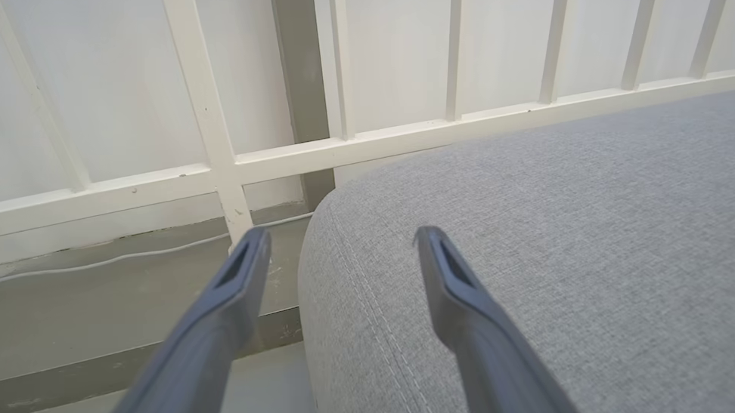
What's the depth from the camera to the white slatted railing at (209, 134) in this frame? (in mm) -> 520 millimetres
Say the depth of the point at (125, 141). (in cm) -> 70.9 centimetres
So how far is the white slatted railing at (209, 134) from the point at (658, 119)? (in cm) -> 50.7 centimetres
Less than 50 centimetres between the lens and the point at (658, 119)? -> yes
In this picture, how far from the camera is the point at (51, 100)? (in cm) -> 44.3 centimetres
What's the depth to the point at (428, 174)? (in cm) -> 28.7 centimetres
